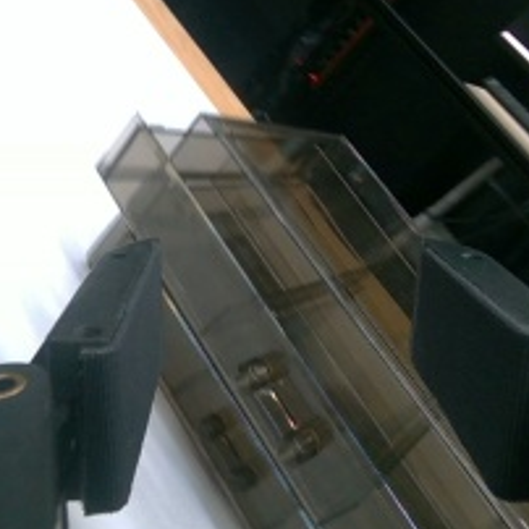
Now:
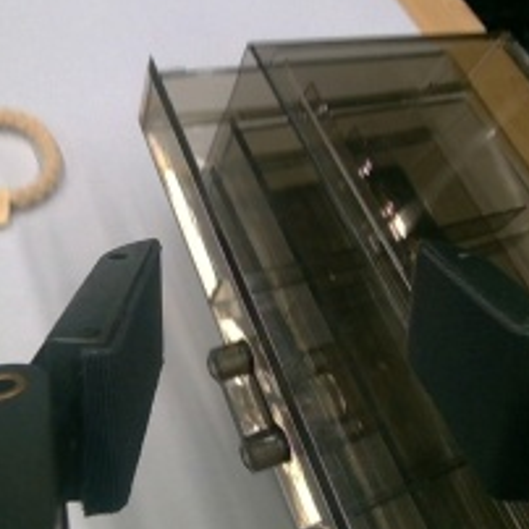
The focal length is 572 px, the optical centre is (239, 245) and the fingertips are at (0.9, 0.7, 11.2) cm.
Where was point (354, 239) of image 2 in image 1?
[296, 279]
